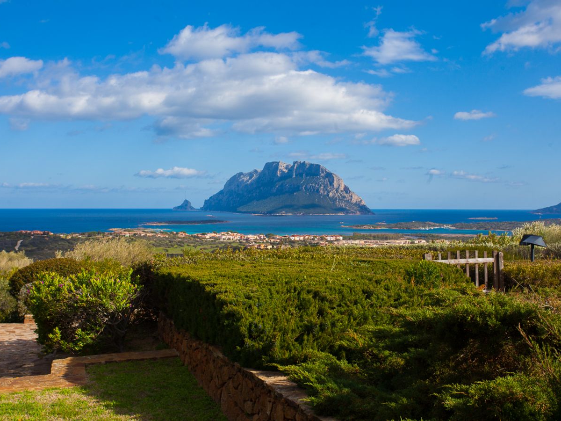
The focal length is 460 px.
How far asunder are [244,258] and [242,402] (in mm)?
4894

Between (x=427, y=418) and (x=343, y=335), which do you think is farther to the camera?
(x=343, y=335)

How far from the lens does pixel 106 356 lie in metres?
7.48

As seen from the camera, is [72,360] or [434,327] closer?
[434,327]

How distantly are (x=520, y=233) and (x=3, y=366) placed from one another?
1595 cm

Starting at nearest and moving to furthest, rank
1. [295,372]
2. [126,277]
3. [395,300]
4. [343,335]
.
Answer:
[295,372], [343,335], [395,300], [126,277]

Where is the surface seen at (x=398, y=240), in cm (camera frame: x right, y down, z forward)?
(852, 215, 3317)

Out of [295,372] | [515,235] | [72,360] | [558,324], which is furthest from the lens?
[515,235]

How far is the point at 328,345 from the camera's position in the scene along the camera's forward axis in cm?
468

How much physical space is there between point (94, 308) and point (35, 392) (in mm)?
2073

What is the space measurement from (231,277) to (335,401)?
3.47 m

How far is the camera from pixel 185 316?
22.9 ft

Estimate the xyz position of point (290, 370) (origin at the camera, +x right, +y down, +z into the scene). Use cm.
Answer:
(9, 144, 411)

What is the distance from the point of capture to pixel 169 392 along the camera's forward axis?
5.94 meters

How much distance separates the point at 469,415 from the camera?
2.55 metres

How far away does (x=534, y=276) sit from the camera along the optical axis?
843 centimetres

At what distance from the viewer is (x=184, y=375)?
667cm

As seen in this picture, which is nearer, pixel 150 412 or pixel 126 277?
pixel 150 412

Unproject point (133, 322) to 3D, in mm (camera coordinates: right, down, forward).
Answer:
(-3106, 2360, 9602)

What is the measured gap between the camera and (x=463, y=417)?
258cm

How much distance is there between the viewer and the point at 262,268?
7391mm

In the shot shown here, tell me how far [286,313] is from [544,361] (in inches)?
108

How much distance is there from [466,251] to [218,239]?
34157 millimetres
